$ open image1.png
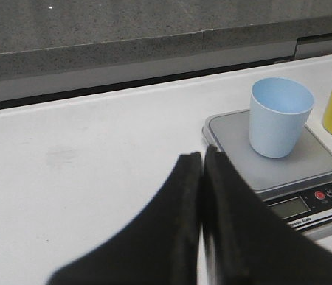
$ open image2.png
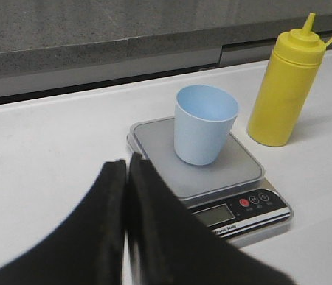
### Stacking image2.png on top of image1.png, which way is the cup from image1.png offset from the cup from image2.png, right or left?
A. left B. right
B.

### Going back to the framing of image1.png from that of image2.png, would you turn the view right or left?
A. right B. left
B.

